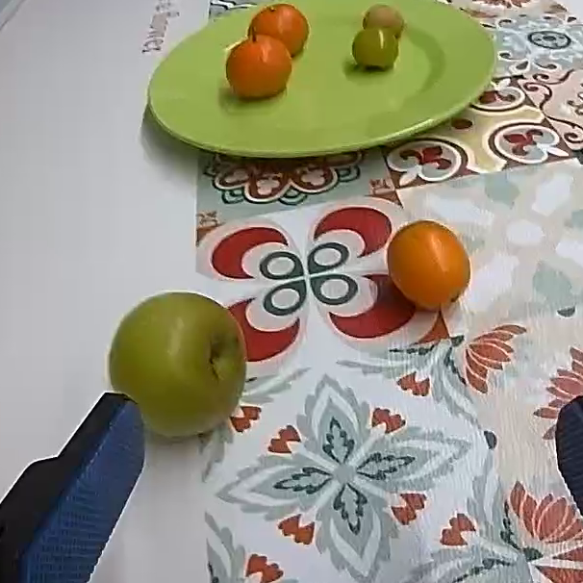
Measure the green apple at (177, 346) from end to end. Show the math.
Real size ~ 4.9 cm
Edge pixels: (177, 291), (177, 439)
Size in the image = 439 - 291 = 148 px
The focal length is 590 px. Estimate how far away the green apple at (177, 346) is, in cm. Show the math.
Distance = focal length * real size / size in the image = 590 * 4.9 / 148 = 19.5 cm
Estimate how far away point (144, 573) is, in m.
0.165
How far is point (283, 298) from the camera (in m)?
0.247
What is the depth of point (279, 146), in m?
0.292
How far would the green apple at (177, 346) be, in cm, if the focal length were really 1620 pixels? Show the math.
Distance = focal length * real size / size in the image = 1620 * 4.9 / 148 = 53.6 cm
